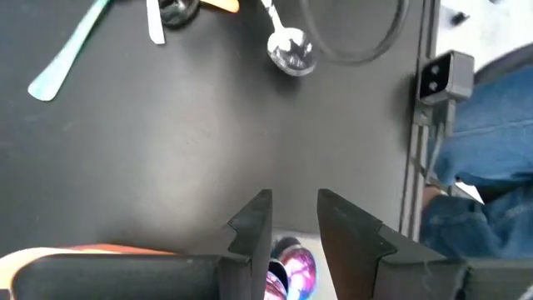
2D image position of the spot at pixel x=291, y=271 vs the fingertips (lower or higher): lower
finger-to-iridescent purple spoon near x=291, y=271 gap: 6.0 inches
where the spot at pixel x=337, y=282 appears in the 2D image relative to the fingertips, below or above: below
